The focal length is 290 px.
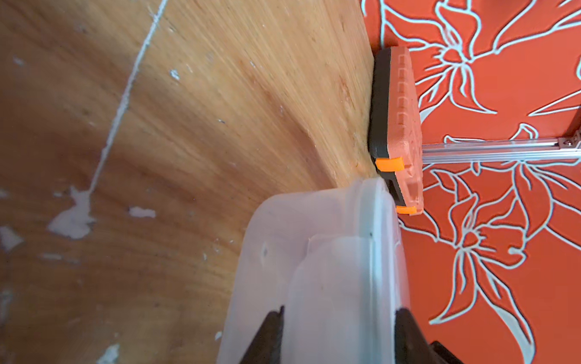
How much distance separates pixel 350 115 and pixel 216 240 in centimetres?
23.9

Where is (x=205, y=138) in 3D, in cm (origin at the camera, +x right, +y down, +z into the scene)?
(-3.8, -1.9, 14.1)

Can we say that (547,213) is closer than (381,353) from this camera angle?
No

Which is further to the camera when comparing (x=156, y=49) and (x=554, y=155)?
(x=554, y=155)

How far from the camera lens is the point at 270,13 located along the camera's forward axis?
0.19m

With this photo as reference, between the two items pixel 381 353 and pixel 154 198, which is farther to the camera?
pixel 154 198

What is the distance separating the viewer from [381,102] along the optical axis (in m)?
0.41

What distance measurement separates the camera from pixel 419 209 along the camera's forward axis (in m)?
0.54

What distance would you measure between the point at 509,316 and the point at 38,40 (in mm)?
672

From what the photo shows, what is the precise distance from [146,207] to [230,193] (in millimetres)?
45

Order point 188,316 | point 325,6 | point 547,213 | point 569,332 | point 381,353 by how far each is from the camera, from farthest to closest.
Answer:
point 547,213, point 569,332, point 325,6, point 188,316, point 381,353

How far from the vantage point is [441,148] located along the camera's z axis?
2.148ft

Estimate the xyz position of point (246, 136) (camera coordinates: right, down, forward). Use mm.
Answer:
(-23, -24, 167)

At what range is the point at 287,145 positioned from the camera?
0.21m

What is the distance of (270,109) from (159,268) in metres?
0.11

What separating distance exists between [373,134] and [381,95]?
0.07 m

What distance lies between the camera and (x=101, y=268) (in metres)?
0.10

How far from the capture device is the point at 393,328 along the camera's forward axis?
8.6 cm

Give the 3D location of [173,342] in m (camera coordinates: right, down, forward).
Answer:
(-0.044, 0.058, 0.127)

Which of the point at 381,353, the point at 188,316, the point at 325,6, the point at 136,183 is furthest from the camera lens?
the point at 325,6

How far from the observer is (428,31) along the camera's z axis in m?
0.43

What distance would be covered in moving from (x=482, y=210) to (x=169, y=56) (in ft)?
2.17

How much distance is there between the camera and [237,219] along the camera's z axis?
0.16 m
